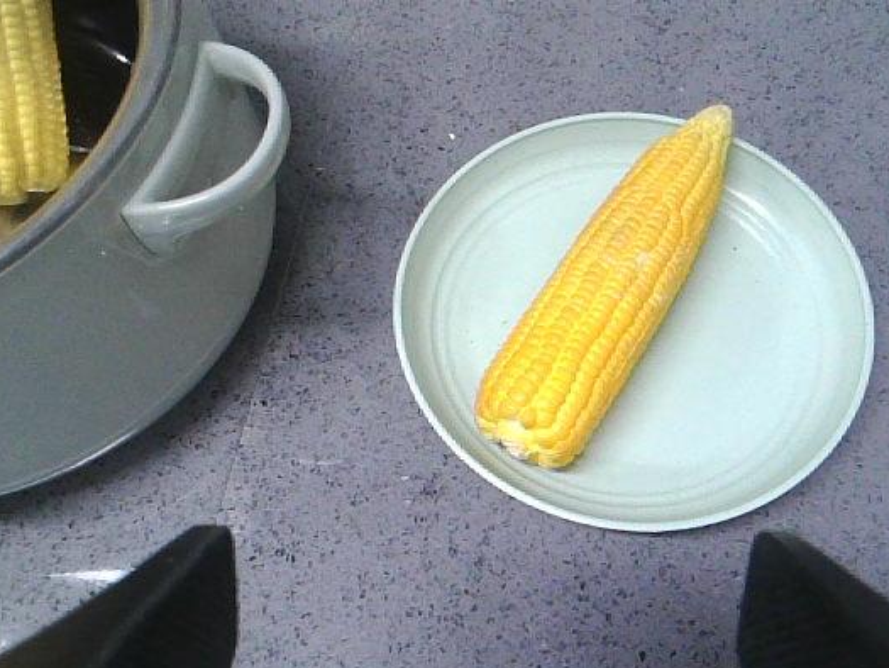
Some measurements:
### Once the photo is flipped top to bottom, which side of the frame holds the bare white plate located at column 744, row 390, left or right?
Right.

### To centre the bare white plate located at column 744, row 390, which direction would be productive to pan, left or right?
Right.

